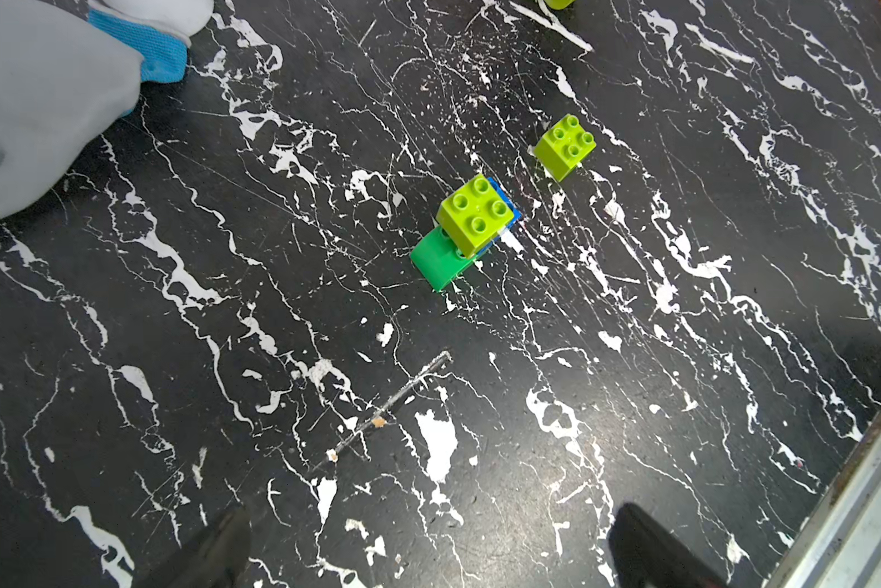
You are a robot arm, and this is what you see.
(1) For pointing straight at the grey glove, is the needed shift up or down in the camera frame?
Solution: up
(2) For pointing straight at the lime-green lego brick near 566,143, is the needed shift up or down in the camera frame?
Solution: up
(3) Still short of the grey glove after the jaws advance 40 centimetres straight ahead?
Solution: no
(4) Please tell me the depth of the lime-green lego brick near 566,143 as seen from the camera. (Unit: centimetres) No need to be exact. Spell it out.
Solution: twenty-seven centimetres
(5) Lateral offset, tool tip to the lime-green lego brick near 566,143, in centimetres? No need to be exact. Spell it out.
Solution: ten centimetres right
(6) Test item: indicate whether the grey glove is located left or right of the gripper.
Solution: left
